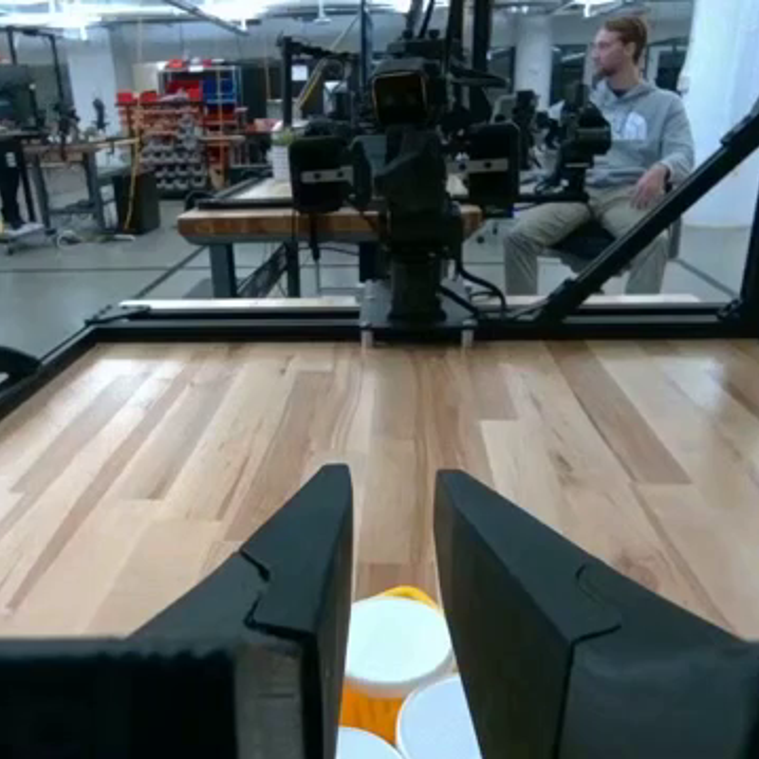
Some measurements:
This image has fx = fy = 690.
the white cap at x=398, y=662 separation from fingertips	147 mm.
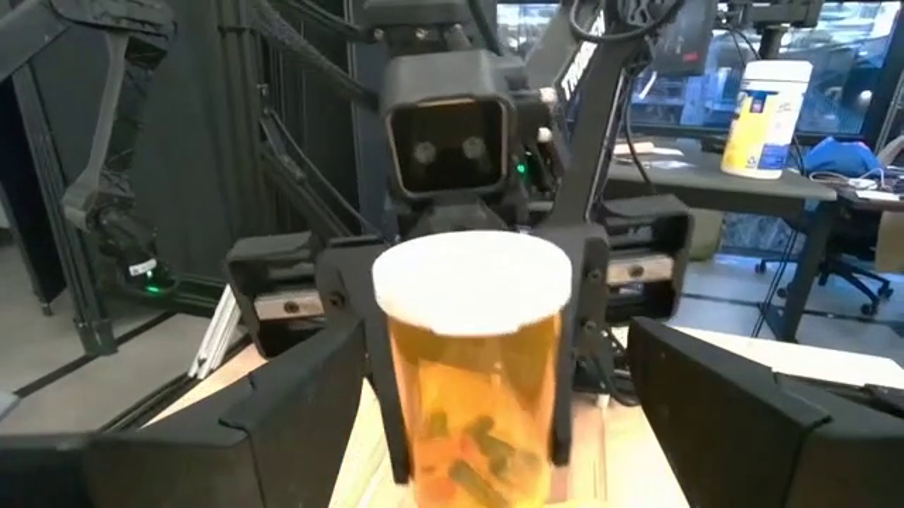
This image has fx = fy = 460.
the white cap at x=466, y=282 separation from fingertips	18 mm.
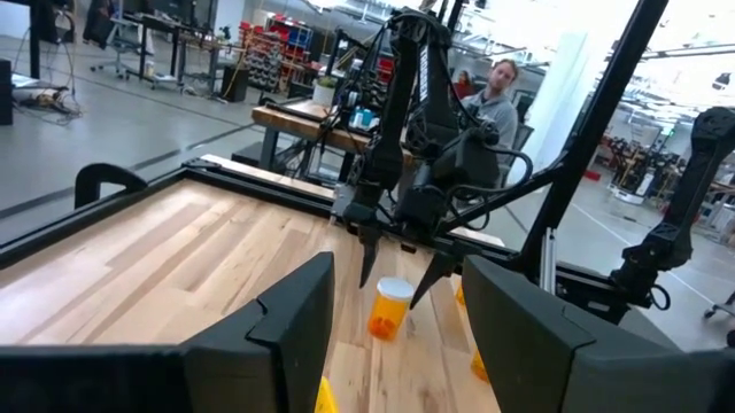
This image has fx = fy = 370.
the white cap separation from fingertips	361 mm.
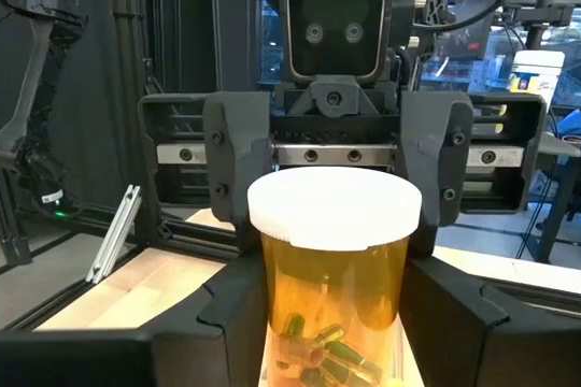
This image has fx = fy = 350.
the white cap at x=329, y=209 separation from fingertips	30 mm.
